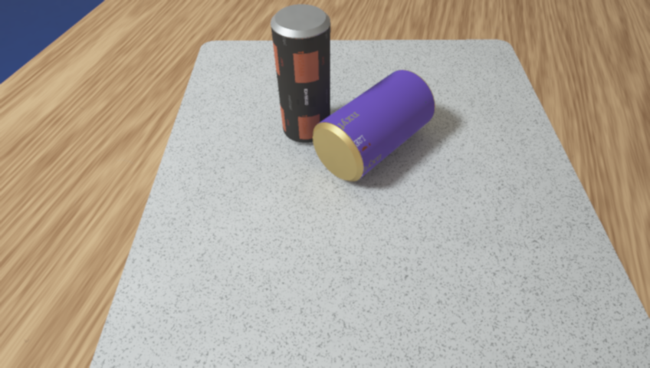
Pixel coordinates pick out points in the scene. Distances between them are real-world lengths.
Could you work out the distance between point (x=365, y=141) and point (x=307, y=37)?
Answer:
roughly 0.102 m
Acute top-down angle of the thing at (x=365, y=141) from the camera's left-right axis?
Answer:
roughly 46°
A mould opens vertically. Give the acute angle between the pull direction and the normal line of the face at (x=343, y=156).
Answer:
roughly 90°
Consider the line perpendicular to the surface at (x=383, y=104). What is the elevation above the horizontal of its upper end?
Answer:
roughly 75°
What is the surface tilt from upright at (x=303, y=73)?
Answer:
roughly 0°
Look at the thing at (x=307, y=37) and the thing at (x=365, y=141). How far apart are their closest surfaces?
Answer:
roughly 0.011 m
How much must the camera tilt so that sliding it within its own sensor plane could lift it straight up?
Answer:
roughly 50°
